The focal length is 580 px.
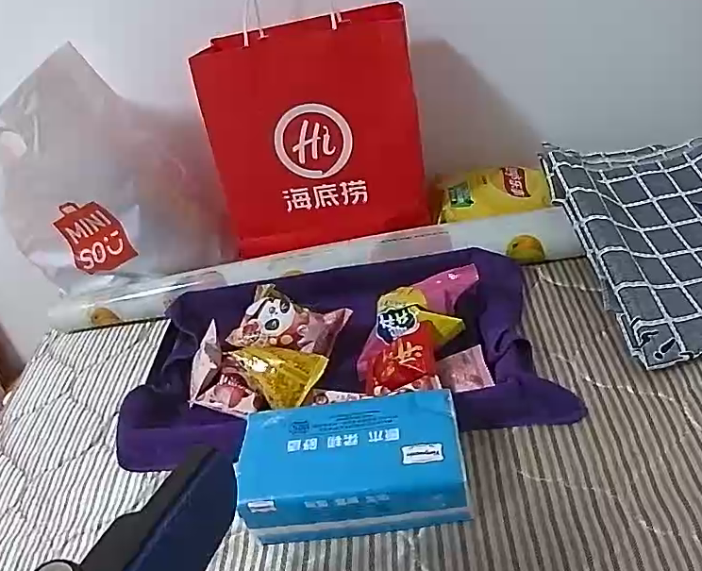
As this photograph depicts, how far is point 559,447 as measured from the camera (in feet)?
1.335

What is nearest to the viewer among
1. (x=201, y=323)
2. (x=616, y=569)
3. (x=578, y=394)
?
(x=616, y=569)

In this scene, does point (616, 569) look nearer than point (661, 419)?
Yes

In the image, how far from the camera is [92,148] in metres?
0.569

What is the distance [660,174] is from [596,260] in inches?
7.15

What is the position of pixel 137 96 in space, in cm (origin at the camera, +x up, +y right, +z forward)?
(24.0, -28.9, 70.2)

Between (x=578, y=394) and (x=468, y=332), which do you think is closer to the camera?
(x=578, y=394)

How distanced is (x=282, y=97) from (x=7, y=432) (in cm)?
47.1

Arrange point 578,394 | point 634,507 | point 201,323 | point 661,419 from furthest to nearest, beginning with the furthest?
1. point 201,323
2. point 578,394
3. point 661,419
4. point 634,507

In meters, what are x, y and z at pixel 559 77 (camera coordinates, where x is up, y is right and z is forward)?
(0.263, 0.251, 0.663)

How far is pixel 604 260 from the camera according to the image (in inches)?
19.40

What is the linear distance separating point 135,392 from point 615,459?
1.335 feet

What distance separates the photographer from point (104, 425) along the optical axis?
53.9cm

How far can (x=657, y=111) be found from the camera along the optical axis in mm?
675

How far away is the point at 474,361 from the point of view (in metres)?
0.471

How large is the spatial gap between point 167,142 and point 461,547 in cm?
61.1

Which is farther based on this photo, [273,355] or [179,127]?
[179,127]

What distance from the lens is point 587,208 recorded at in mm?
535

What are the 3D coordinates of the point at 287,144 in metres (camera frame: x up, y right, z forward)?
(0.147, -0.071, 0.607)

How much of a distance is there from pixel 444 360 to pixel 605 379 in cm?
13.8

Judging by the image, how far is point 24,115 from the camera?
51.2cm

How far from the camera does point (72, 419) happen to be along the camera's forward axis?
55.4 cm

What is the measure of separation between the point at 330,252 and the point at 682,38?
0.524m
